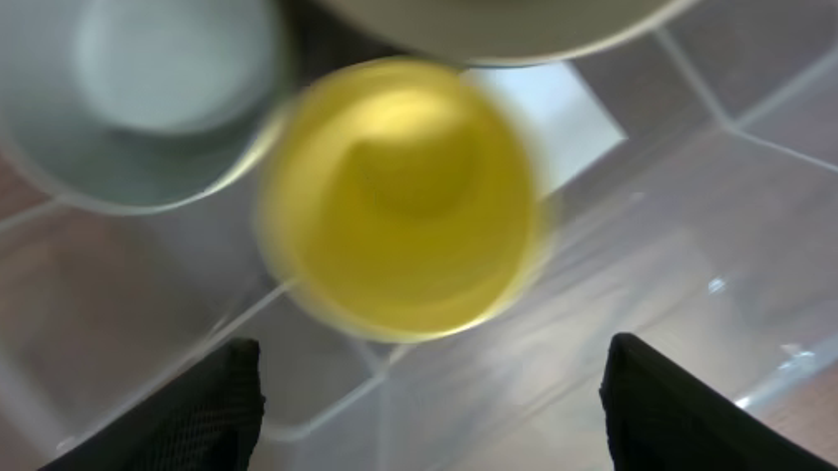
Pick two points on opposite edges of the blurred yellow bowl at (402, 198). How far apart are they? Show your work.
Physical size ≈ 7.8 cm
Edges: (361, 65), (430, 339)
Apparent size = √((430 - 361)² + (339 - 65)²) = 283 px
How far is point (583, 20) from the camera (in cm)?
17.6
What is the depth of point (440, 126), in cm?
21.9
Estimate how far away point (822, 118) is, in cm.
25.1
